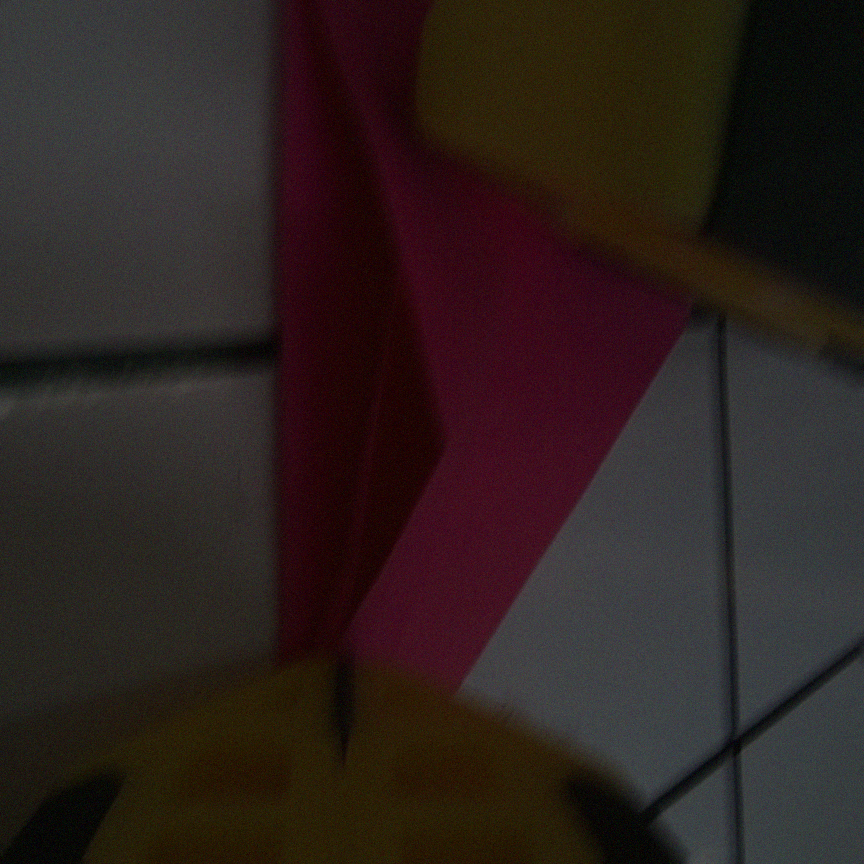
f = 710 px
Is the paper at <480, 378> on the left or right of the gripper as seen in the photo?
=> right
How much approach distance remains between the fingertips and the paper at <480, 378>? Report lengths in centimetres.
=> 3.1
